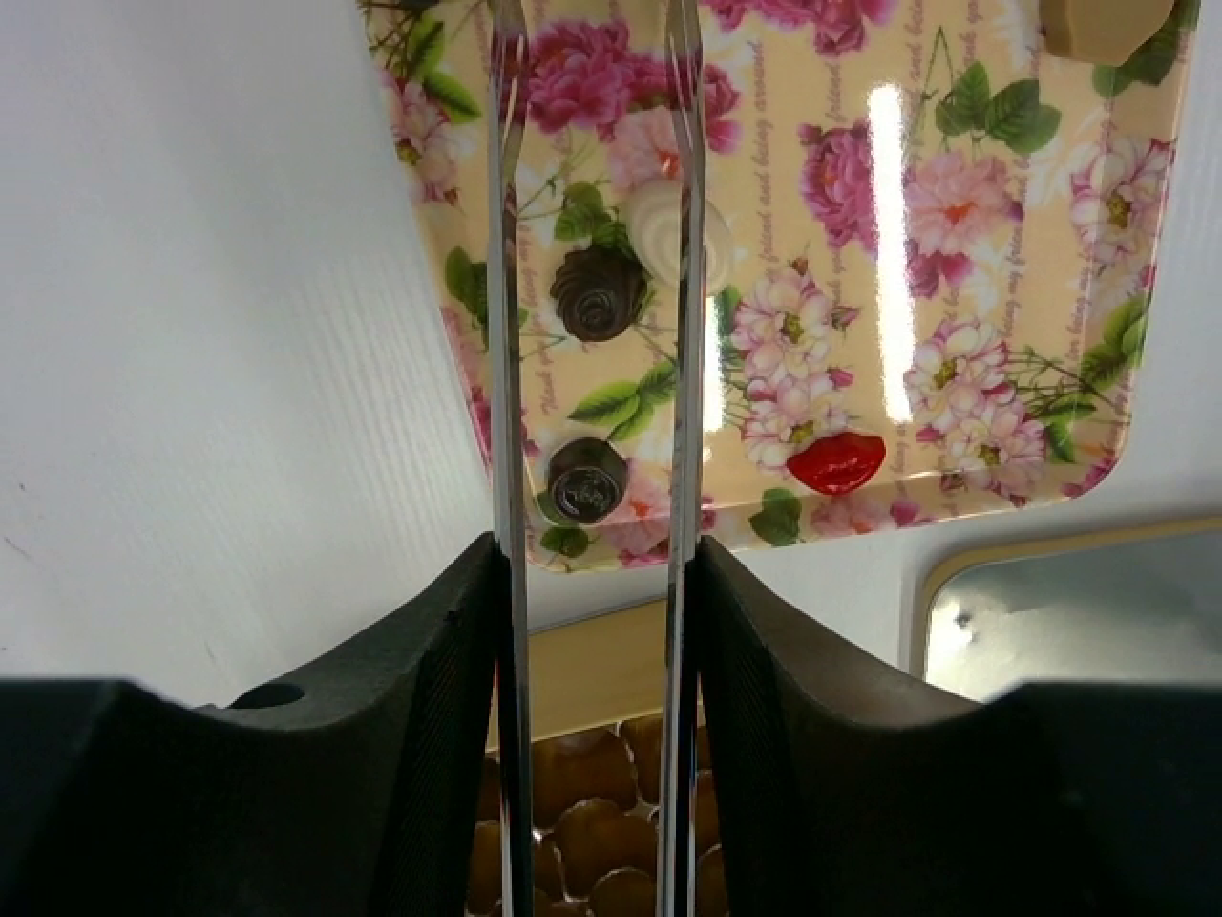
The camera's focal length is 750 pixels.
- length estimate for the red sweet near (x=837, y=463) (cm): 3.1
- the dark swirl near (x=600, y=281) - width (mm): 27
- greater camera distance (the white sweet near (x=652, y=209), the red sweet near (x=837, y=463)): red sweet
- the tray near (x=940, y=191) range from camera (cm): 22.2
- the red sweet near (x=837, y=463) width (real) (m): 0.020
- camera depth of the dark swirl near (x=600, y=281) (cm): 22.1
